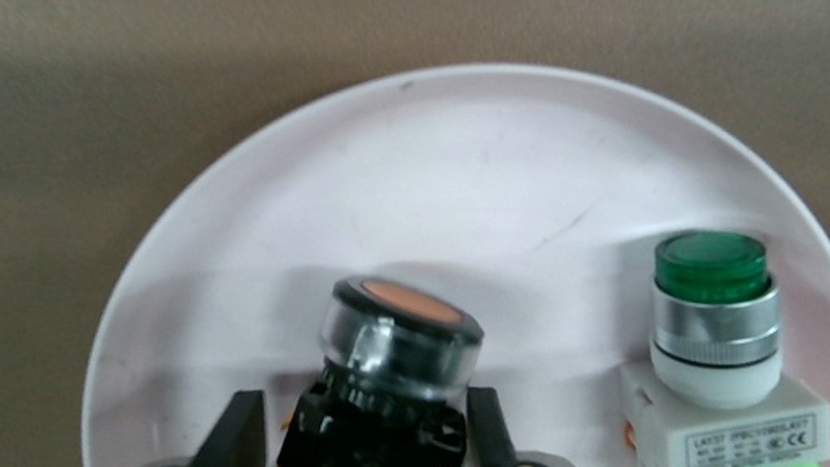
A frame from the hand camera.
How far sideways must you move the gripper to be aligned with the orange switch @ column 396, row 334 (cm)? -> 0.8 right
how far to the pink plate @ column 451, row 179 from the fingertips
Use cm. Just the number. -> 6.9
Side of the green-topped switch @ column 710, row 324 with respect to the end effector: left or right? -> right
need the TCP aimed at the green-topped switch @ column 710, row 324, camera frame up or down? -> up
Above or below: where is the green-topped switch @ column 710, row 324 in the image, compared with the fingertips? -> above
